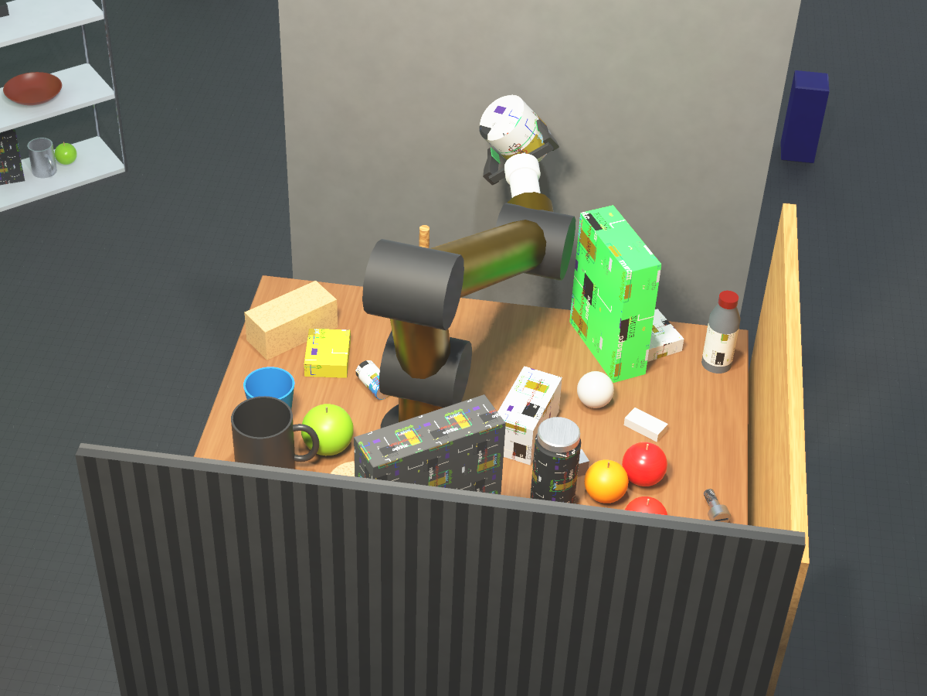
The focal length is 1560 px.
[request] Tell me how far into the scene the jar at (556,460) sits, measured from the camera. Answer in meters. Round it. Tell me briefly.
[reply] 2.2m from the camera.
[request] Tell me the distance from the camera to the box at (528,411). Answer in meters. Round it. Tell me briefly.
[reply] Somewhere near 2.3m.
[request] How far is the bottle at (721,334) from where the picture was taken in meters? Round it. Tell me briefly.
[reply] Somewhere near 2.4m.
